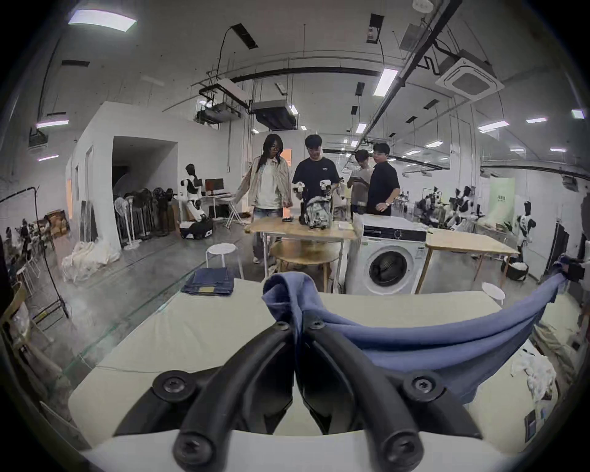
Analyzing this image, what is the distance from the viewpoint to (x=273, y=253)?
5.777 ft

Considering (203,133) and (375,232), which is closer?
(375,232)

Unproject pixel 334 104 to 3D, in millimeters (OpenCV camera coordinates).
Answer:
(1854, -6233, 6630)

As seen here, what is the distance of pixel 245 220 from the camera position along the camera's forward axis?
504.8 cm

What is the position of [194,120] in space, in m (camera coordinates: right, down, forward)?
(-3.239, -3.741, 4.219)

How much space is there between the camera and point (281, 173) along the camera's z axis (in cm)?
187.0

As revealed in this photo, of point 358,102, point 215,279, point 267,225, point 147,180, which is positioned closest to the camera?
point 215,279

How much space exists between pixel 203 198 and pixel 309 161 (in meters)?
4.17

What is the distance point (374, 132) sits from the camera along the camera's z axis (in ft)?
23.69

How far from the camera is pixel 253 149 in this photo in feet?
19.48

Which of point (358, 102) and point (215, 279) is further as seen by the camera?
point (358, 102)

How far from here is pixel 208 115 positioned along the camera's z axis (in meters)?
4.14

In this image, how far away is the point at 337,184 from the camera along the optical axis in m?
1.94

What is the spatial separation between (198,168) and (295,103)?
5.49 meters

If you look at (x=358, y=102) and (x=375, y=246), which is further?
(x=358, y=102)

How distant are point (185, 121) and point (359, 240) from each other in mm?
5322

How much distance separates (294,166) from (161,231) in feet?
15.51

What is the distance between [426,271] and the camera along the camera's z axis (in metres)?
1.31

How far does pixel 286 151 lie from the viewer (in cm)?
583.1

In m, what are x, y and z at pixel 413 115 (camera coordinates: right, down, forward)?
(5.786, -5.929, 5.941)

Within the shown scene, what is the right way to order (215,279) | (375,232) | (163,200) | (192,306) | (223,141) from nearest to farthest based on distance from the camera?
1. (192,306)
2. (215,279)
3. (375,232)
4. (163,200)
5. (223,141)

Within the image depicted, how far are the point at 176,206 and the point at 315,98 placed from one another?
23.174 ft

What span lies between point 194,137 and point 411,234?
5659 mm
